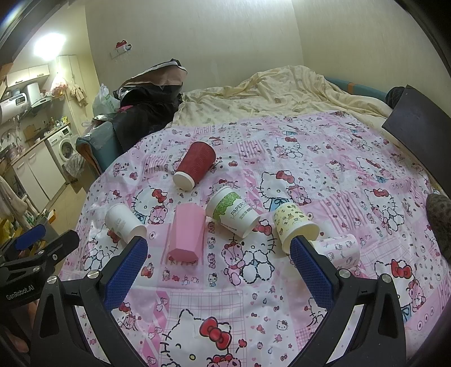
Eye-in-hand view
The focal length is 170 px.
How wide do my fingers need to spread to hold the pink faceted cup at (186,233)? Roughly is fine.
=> 6 centimetres
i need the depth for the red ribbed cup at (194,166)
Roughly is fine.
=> 44 centimetres
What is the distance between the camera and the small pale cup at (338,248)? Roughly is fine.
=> 18 centimetres
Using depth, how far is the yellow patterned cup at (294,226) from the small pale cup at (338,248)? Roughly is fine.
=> 8 centimetres
